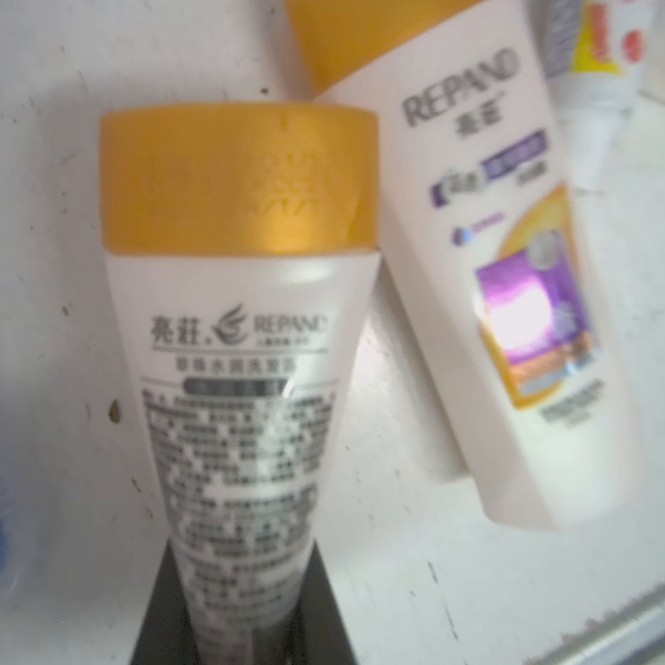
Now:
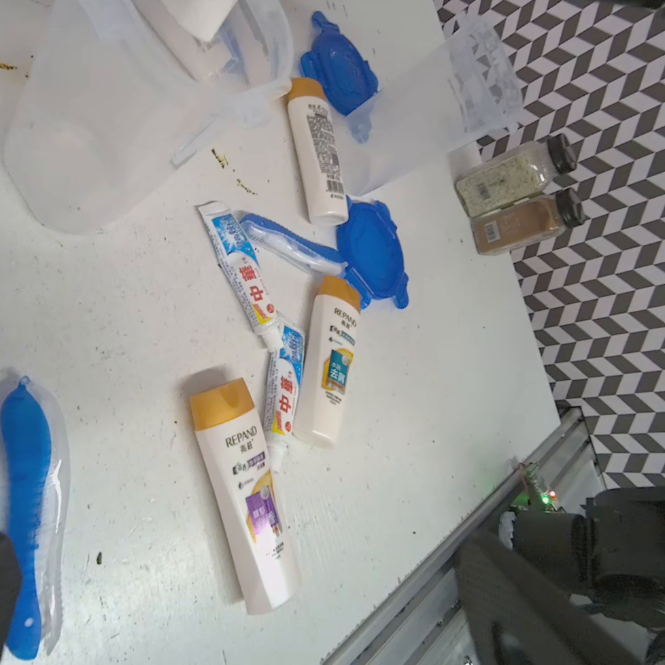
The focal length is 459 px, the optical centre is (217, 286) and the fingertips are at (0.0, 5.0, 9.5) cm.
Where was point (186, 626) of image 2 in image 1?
[338, 528]
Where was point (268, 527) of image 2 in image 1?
[552, 344]
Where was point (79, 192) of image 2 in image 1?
out of view
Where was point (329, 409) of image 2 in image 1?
out of view
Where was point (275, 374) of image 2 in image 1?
out of view
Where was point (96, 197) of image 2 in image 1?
out of view
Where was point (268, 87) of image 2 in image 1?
out of view
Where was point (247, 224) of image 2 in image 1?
out of view
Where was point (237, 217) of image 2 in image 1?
out of view
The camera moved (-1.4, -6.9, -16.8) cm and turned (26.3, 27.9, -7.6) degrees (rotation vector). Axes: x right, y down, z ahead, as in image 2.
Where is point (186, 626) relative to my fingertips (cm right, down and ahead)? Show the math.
Match in image 1: (338, 528)
Lens distortion: small
Corrected for the turn = (338, 528) rotated by (-26.3, -27.9, 7.6) degrees = (38, 932)
Shift in y = 932 − 626 = 306 px
Pixels from centre = 932 − 286 = 646 px
Depth = (focal length × move down − pixels from centre × move ahead) ÷ shift = (459 × (-6.9) − 646 × (-16.8)) ÷ 306 = (-3167.1 − (-10852.8)) ÷ 306 = 7685.7 ÷ 306 = 25.1 cm
Right of the camera ≈ -1.8 cm
Down from the camera ≈ 17.5 cm
Offset = (right, down, depth) − fingertips = (-1.8, 17.5, 25.1) − (0.0, 5.0, 9.5) = (-1.8, 12.5, 15.6) cm
Would the fingertips close on that exact spot? no
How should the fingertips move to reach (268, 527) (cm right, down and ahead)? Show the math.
Match in image 1: (552, 344)
Lens distortion: small, but non-square pixels can throw off triangulation
Estimated depth ≈ 26.3 cm
Right of the camera ≈ 2.8 cm
Down from the camera ≈ 12.9 cm
Offset = (right, down, depth) − fingertips = (2.8, 12.9, 26.3) − (0.0, 5.0, 9.5) = (2.8, 7.9, 16.8) cm
Would the fingertips close on that exact spot? no
